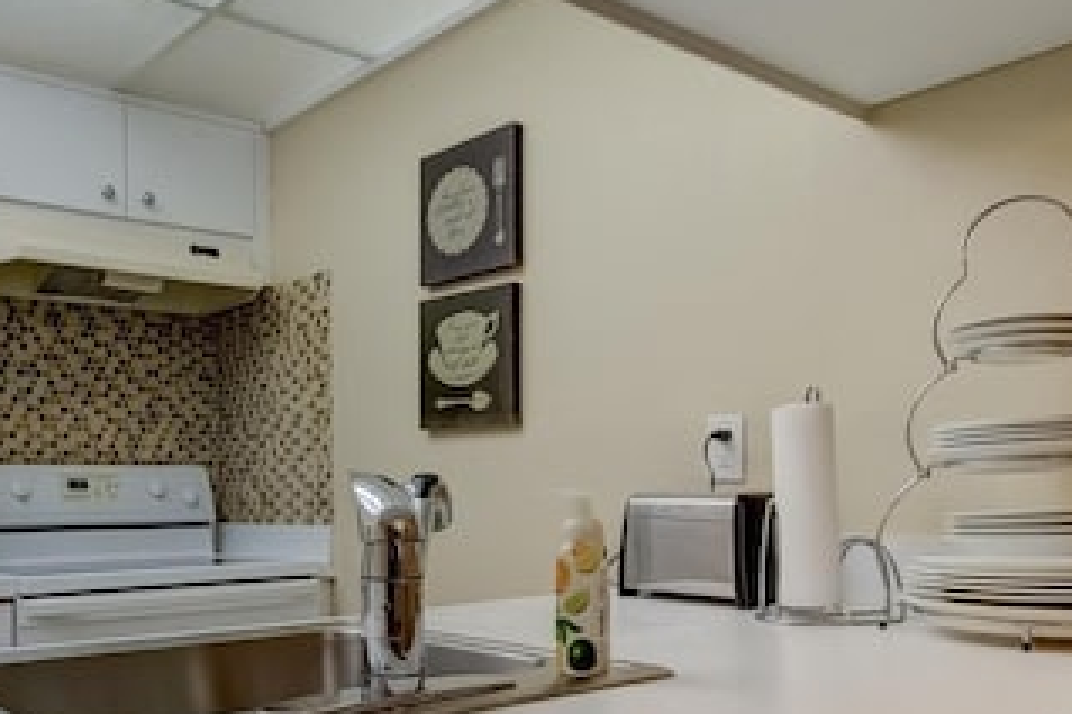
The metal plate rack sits 1.4 metres from the camera.
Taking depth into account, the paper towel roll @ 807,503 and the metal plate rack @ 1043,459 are 0.3 metres apart.
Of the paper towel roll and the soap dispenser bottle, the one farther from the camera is the paper towel roll.
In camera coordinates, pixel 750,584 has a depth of 1.7 metres.
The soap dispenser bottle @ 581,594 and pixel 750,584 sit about 0.6 metres from each other.
